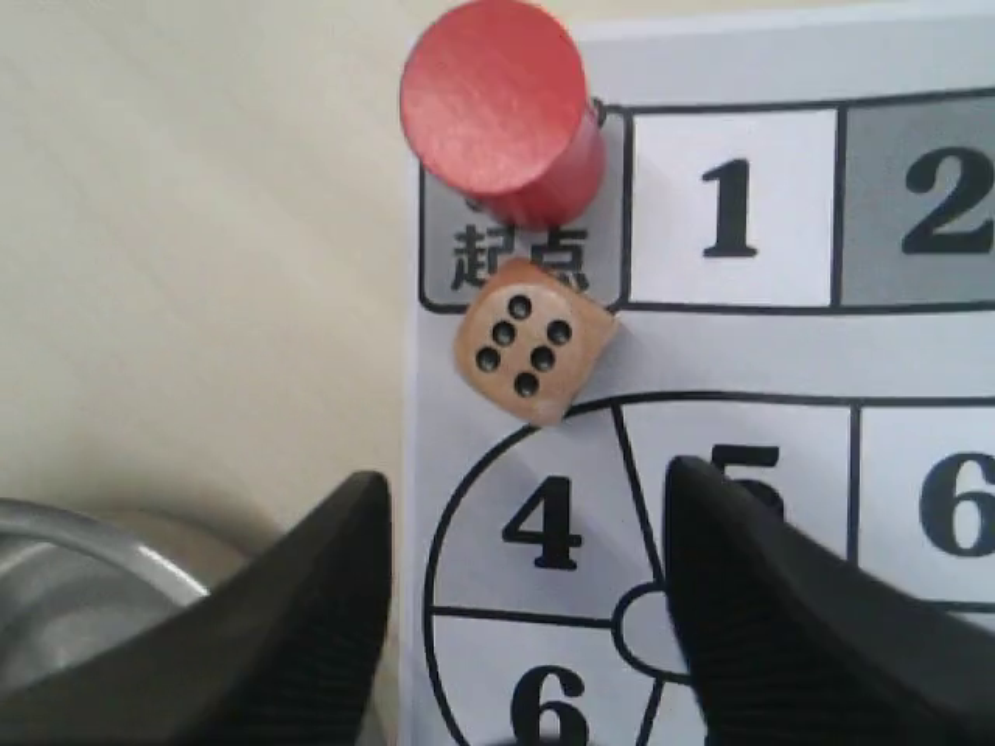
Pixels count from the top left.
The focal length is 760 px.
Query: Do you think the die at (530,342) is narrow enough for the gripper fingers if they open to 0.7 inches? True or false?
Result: false
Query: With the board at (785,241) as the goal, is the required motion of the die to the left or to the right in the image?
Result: right
